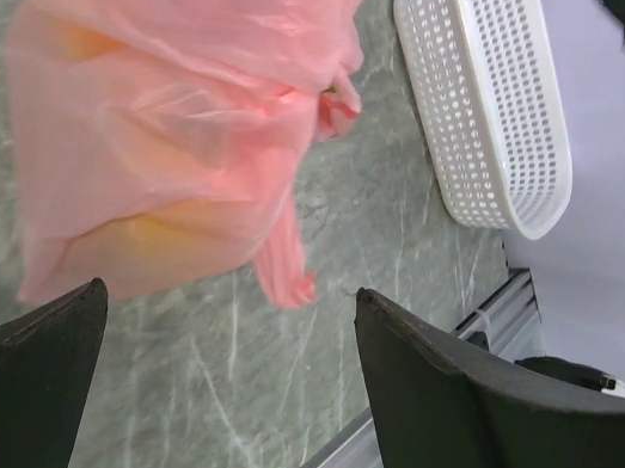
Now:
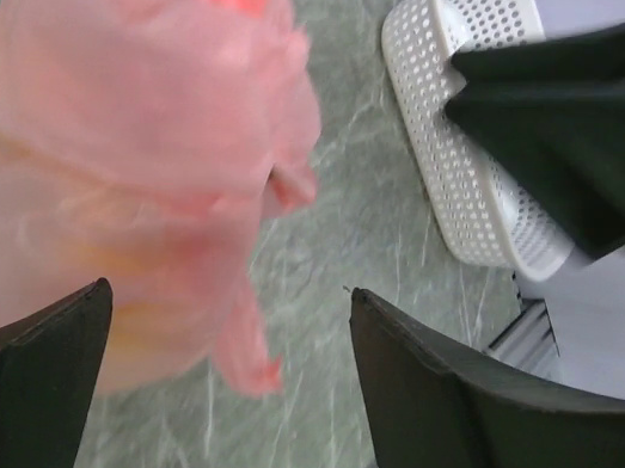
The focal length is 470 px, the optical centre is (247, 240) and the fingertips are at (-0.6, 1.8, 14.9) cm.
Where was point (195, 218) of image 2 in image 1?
[263, 112]
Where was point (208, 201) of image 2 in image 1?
[279, 94]
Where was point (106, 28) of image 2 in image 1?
out of view
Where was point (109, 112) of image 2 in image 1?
out of view
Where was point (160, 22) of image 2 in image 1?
out of view
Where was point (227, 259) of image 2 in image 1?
[285, 158]
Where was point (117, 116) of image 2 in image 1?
[207, 3]
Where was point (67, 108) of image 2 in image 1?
out of view
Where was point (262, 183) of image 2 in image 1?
[325, 82]
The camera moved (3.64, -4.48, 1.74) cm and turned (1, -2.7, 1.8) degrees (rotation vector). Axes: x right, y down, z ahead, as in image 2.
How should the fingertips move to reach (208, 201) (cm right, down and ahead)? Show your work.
Same point in image 1: (279, 94)
Lens distortion: small
Without the rotation = (279, 94) rotated by (-1, 2.7, -1.8) degrees = (297, 101)
Shift in y = 101 - 201 = -100 px
Pixels from centre = 101 - 240 = -139 px
Depth = (focal length * move down - pixels from centre * move ahead) / shift = (470 * (-4.48) - (-139) * 1.74) / (-100) = (-2105.6 - (-241.86)) / (-100) = -1863.74 / (-100) = 18.6 cm
Right of the camera = (x - centre x) * depth / focal length = (208 - 247) * 18.6 / 470 = -1.5 cm
Down from the camera = (y - centre y) * depth / focal length = (201 - 240) * 18.6 / 470 = -1.5 cm
Offset = (right, down, depth) - fingertips = (-1.5, -1.5, 18.6) - (-0.6, 1.8, 14.9) = (-0.9, -3.3, 3.7) cm
Between the fingers? no
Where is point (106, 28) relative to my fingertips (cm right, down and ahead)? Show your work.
Same point in image 1: out of view, so can't triangulate
Depth: about 15.7 cm
Right of the camera = (x - centre x) * depth / focal length = (106 - 247) * 15.7 / 470 = -4.7 cm
Down from the camera = (y - centre y) * depth / focal length = (28 - 240) * 15.7 / 470 = -7.1 cm
Offset = (right, down, depth) - fingertips = (-4.7, -7.1, 15.7) - (-0.6, 1.8, 14.9) = (-4.1, -8.9, 0.8) cm
Between the fingers? no
